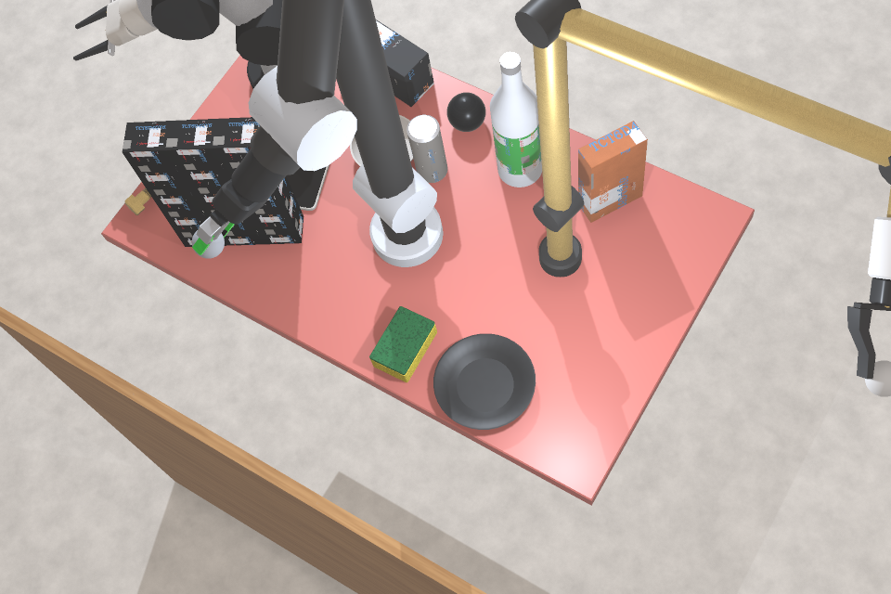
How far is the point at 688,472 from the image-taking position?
2.590m

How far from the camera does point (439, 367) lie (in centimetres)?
181.3

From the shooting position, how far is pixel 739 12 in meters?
3.096

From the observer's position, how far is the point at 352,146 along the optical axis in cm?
199.4

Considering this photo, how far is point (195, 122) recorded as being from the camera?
1.714m

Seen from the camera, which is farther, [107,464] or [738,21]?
[738,21]

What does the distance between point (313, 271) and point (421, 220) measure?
225 mm

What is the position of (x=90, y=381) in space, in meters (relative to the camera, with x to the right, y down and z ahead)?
(-0.566, 0.135, 1.863)

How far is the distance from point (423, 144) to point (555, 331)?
0.364 meters

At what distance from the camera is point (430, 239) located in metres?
1.893

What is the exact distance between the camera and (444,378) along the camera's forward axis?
1.811m

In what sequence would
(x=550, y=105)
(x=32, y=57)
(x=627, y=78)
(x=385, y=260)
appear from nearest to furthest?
1. (x=550, y=105)
2. (x=385, y=260)
3. (x=627, y=78)
4. (x=32, y=57)

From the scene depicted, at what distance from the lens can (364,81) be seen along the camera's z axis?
1.491 m

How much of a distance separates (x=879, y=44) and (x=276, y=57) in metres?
1.763

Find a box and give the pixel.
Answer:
(612, 171)

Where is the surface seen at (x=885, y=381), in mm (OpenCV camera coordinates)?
(510, 98, 1356)

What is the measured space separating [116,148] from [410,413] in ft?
3.660
